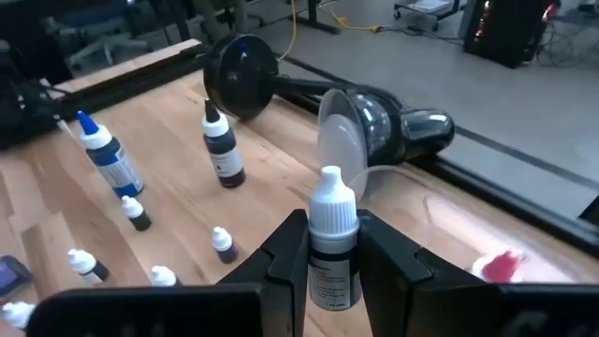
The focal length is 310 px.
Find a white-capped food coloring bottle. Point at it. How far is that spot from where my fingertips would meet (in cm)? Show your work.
Where the fingertips would meet: at (335, 222), depth ≈ 10.9 cm
White-capped food coloring bottle: at (331, 252), depth ≈ 9.6 cm
Forward = object depth - fingertip depth = 9.6 - 10.9 = -1.3 cm
Right of the fingertips ≈ -0.2 cm
Down from the fingertips ≈ 0.7 cm
Straight-line distance = √(forward² + right² + down²) = √((-1.3)² + (-0.2)² + 0.7²) = 1.5 cm
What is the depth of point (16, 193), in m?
0.411
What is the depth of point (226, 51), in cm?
42.3
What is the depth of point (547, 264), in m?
0.293
